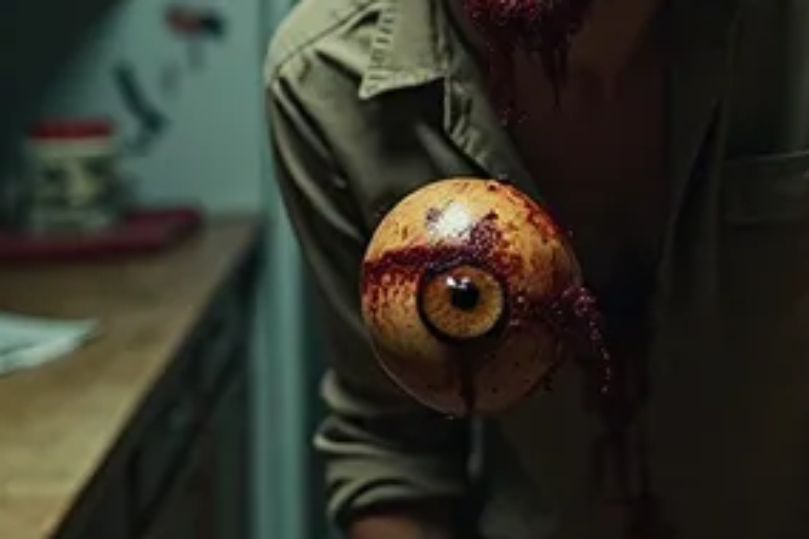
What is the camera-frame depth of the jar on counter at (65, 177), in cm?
207.6
